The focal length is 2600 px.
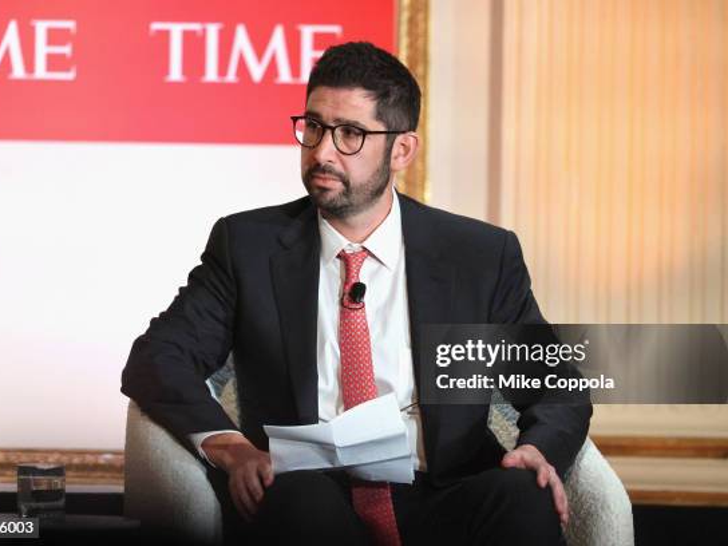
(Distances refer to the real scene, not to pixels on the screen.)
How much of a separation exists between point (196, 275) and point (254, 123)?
387 cm

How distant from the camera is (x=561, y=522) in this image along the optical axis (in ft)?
14.0

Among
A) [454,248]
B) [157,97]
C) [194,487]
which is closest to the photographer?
[194,487]

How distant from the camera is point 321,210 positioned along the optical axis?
16.9 feet

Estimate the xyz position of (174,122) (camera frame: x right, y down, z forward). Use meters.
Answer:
(-0.64, -0.51, 8.84)

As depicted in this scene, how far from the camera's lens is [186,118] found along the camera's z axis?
29.0 feet

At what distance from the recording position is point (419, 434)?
4805mm

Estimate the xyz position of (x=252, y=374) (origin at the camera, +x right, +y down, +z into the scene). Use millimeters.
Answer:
(-211, 191, 4913)

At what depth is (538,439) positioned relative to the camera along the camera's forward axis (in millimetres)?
4463

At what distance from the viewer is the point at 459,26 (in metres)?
8.94

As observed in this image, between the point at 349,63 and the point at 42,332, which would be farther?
the point at 42,332

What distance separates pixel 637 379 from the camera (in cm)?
882

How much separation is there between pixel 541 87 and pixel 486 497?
477cm

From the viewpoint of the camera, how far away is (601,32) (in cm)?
894

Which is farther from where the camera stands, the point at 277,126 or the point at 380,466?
the point at 277,126

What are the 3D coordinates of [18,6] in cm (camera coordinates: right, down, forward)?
(-116, -90, 876)

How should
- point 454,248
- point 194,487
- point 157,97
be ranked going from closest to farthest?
point 194,487, point 454,248, point 157,97

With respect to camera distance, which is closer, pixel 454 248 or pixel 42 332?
pixel 454 248

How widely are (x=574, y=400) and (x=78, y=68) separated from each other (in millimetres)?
4418

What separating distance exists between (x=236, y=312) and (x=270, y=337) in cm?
13

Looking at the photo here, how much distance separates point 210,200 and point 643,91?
1.52 metres

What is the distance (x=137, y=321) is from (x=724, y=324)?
2.00m

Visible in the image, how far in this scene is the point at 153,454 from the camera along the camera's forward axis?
14.4ft
